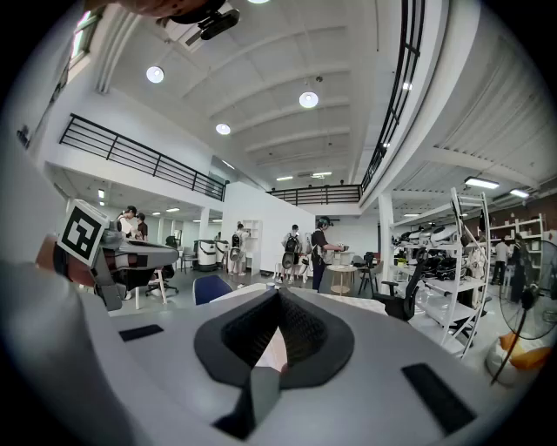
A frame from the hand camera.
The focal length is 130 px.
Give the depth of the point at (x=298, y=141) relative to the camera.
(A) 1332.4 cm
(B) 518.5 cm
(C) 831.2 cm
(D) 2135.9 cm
B

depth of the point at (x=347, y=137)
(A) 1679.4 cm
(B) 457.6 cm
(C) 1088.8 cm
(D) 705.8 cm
B

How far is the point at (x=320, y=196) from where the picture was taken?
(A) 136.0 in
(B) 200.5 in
B

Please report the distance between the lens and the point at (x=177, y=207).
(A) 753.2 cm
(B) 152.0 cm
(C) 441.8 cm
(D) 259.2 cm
C

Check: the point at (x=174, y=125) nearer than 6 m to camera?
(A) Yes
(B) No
A

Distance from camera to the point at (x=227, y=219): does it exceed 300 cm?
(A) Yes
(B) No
A

